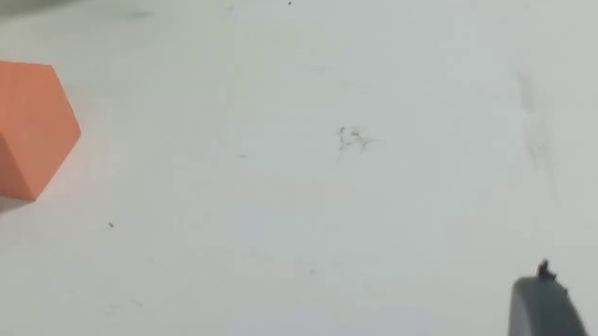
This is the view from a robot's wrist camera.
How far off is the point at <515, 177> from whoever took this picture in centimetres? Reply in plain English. In camera coordinates, the point at <515, 177> has a depth of 29.3cm.
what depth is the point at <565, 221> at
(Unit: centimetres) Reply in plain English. The picture puts the point at <565, 221> at a depth of 27.9cm.
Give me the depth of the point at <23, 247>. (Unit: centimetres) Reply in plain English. The camera depth at the point at <23, 247> is 30.1cm.
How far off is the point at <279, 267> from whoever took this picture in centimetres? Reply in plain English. Relative to the camera, the point at <279, 267> sits at a depth of 28.1cm.
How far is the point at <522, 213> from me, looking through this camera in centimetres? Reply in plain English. The z-distance from the camera to the point at <522, 213> is 28.3cm.
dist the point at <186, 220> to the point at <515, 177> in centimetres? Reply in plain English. Measured point to point, the point at <186, 220> and the point at <515, 177> are 11.4cm apart.
